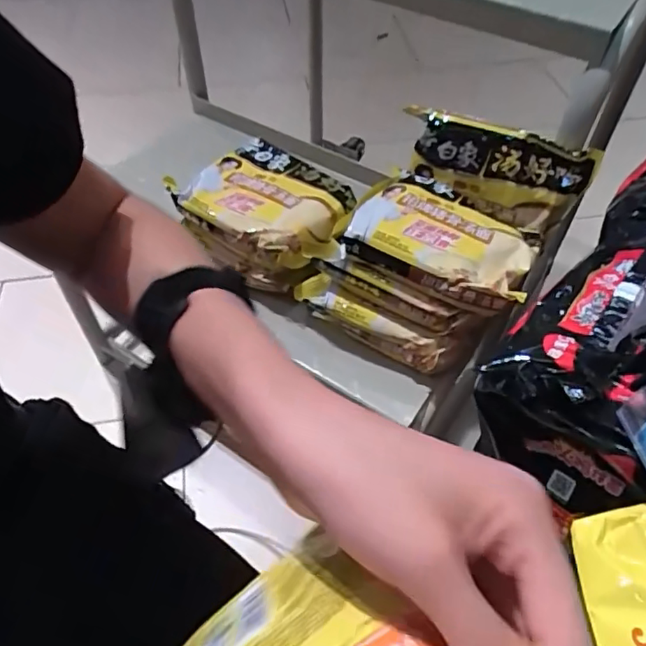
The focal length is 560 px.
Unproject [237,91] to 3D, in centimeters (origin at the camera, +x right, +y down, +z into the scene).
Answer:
(-26.3, -71.1, 170.2)

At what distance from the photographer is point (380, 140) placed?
56.12 inches

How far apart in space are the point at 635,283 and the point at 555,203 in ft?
0.519

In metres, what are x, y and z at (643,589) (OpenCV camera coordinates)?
(0.151, 0.125, 0.262)

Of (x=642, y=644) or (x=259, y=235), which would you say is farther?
(x=259, y=235)

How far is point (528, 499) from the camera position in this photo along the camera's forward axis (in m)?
0.164

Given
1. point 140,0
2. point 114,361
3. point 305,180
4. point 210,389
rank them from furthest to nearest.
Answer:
point 140,0
point 114,361
point 305,180
point 210,389

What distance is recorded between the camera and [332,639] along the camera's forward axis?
0.614ft

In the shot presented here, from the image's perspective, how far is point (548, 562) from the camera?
15.8 centimetres

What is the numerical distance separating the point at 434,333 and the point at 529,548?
1.021 feet

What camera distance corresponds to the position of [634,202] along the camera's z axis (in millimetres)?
447

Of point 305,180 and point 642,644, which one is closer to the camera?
point 642,644

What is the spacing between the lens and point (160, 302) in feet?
0.848

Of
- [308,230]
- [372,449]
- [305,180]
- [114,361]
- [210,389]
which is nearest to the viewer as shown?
[372,449]

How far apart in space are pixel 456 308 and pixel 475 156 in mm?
159

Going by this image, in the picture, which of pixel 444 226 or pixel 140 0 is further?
pixel 140 0

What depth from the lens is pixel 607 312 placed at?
0.360 metres

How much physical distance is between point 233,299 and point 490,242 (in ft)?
0.914

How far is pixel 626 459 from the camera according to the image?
0.968ft

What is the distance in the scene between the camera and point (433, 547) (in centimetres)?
15.4

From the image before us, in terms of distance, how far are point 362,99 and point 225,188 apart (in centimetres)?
96.4

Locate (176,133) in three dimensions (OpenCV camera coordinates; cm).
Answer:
(-41.5, -53.6, 157.2)

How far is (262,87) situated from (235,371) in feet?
5.197
